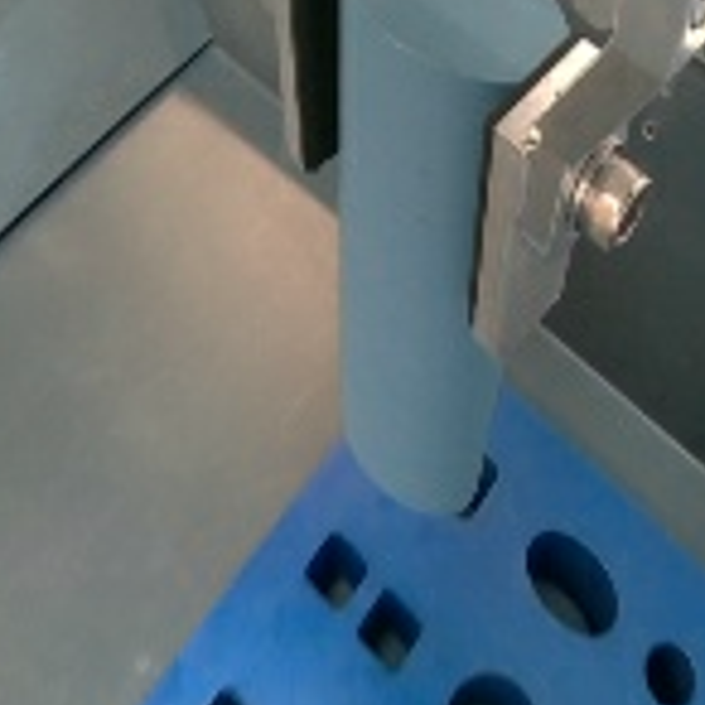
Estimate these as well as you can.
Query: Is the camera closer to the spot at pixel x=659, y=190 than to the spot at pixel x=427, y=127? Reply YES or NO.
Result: NO.
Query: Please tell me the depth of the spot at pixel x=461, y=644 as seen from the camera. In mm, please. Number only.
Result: 334
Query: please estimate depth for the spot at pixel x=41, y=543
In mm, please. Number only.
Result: 414
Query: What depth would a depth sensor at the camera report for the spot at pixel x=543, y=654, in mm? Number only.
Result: 331
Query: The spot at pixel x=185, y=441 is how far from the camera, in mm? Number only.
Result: 435
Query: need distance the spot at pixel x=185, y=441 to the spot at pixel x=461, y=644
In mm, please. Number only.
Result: 186
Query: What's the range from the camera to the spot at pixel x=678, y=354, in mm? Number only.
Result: 404
